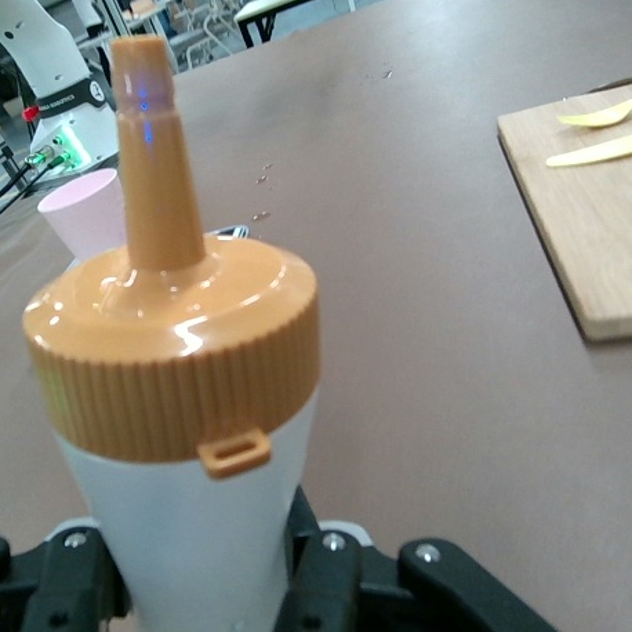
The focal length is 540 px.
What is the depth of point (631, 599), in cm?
20.1
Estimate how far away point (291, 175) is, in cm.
65.2
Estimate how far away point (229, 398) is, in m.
0.075
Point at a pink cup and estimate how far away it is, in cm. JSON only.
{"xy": [83, 210], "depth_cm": 45.1}
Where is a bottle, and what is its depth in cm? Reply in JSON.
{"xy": [175, 342], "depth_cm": 7.2}
